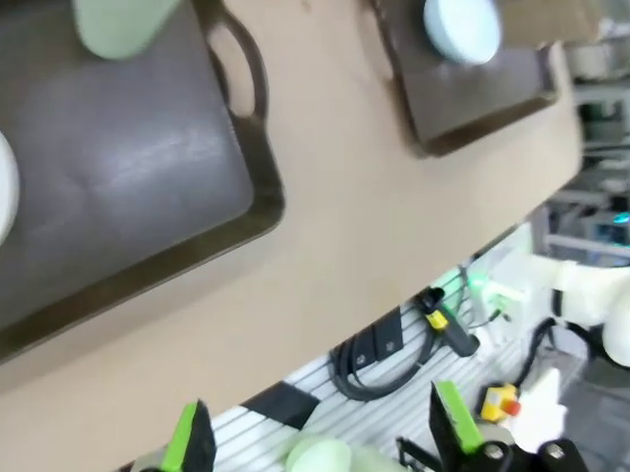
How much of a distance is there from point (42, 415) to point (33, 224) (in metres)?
0.173

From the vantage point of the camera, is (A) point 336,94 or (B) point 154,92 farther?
(A) point 336,94

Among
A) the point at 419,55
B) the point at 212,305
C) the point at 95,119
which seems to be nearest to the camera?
the point at 95,119

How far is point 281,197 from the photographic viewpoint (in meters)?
0.386

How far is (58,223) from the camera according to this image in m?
0.278

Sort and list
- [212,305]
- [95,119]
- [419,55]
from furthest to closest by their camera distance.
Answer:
[419,55] → [212,305] → [95,119]

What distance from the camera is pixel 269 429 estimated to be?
23.13 inches

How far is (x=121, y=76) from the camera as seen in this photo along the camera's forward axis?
292 mm

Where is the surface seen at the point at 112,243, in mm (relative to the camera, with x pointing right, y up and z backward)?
(-166, -5, -307)

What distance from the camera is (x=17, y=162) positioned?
0.824ft

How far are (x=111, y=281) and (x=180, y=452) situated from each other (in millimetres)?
252

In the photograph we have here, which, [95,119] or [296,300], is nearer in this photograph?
[95,119]

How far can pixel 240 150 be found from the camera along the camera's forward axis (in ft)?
1.207

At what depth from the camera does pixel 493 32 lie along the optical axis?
473 millimetres

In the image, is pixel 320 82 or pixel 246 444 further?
pixel 246 444

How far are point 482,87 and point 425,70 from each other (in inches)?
6.09

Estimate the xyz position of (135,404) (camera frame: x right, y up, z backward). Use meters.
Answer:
(-0.170, -0.161, -0.340)

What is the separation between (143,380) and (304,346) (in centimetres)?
18.6

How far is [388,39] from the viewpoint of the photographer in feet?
1.482

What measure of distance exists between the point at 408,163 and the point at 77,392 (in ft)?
1.502

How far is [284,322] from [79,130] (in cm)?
28.1

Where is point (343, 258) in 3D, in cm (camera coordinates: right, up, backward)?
(3.3, -2.6, -47.0)

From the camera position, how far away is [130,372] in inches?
13.14
